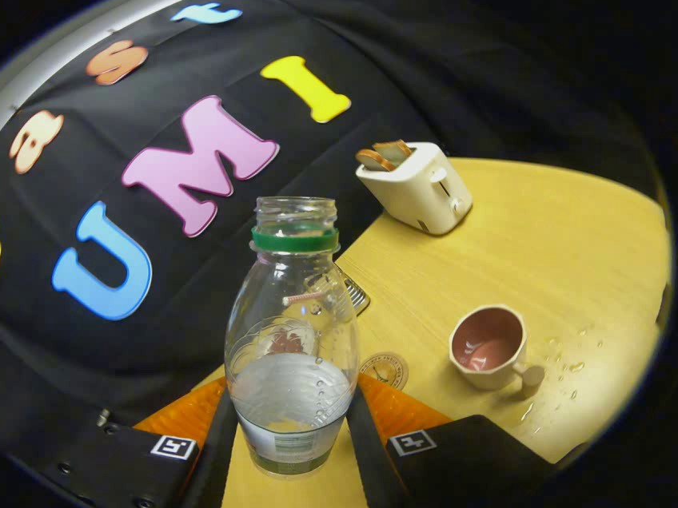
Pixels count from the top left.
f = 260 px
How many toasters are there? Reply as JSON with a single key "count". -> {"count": 1}
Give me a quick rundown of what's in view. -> A gripper with orange pads is around a clear plastic bottle that has some liquid in it, over a light wood-look table. A small white toaster with toast in it and a cup with a pinkish inside are also on the table. Behind them is black fabric with colorful cutout letters on it.
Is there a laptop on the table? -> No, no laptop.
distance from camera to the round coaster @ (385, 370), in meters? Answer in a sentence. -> The camera is separated from the round coaster @ (385, 370) by 0.345 meters.
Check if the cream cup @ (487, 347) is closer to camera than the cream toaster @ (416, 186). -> Yes.
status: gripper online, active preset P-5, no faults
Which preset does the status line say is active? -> P-5
